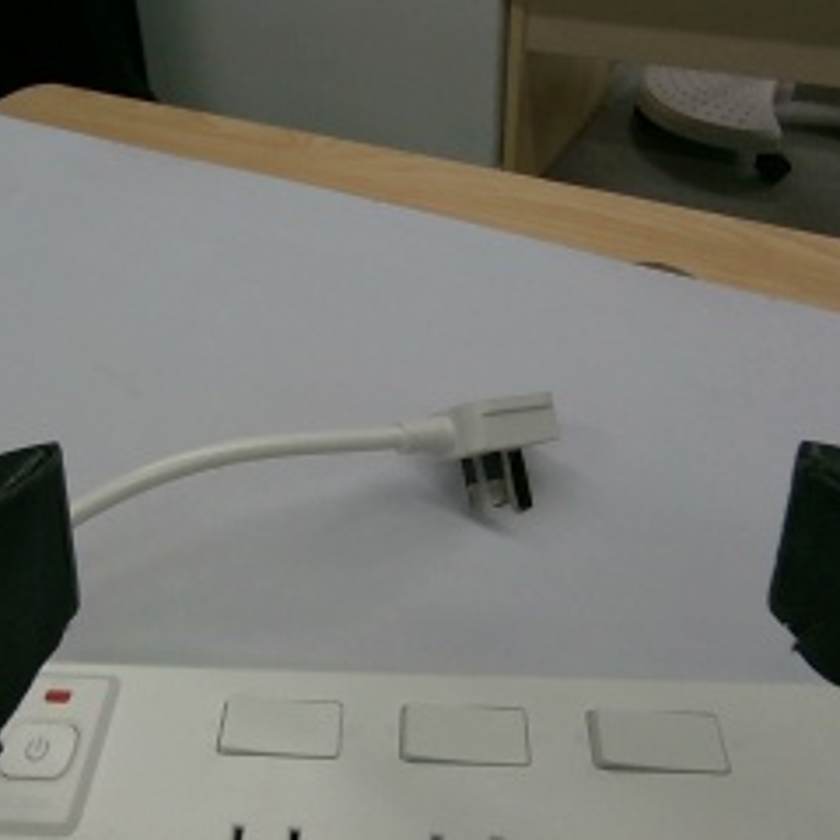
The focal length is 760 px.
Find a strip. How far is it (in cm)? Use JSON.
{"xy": [439, 750], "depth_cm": 17.6}
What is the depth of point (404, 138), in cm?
155.6
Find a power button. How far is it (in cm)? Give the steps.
Position in the image: (36, 750)
Endpoints: (38, 722), (38, 778)
Size in pixels = 778 − 722 = 56 px
Actual size ≈ 1.3 cm
Depth = focal length × actual size ÷ size in pixels = 760 × 1.3 ÷ 56 = 17.6 cm
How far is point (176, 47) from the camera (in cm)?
166.8
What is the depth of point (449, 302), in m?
0.341
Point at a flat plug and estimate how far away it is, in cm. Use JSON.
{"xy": [498, 435], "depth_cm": 23.5}
